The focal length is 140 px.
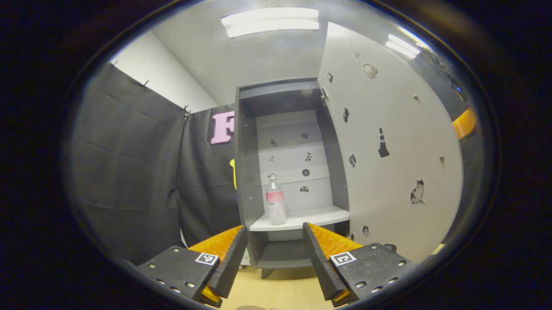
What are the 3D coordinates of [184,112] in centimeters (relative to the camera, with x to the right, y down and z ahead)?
(-105.9, -59.4, 128.6)

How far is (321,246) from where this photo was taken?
87 millimetres

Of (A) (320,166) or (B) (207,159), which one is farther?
(B) (207,159)

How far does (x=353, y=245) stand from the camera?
7.8cm

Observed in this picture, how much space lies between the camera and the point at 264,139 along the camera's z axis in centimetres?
83.3

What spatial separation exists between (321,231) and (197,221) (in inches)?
48.17

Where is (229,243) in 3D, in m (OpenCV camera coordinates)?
(-0.042, 0.092, 0.099)

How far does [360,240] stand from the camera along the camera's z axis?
28.2 centimetres

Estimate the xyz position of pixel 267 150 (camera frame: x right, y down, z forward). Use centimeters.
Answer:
(-4.4, -4.2, 80.9)

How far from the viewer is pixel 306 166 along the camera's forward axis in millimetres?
746

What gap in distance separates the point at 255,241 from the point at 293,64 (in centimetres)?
275.0

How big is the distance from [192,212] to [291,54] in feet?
9.163

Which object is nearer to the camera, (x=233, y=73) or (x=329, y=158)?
(x=329, y=158)

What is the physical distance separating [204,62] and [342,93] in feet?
8.200

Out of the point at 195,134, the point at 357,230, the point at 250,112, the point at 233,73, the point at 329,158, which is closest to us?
the point at 357,230

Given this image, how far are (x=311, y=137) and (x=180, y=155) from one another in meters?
1.200

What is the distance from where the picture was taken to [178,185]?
1019 millimetres

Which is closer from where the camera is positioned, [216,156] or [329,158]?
[329,158]

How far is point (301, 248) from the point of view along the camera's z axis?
1.683ft

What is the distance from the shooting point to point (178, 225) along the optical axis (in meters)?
0.851

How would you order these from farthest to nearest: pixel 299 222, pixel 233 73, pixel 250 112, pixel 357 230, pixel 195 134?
pixel 233 73 → pixel 195 134 → pixel 250 112 → pixel 299 222 → pixel 357 230

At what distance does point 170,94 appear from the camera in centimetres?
131.7

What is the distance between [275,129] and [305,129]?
0.184 metres
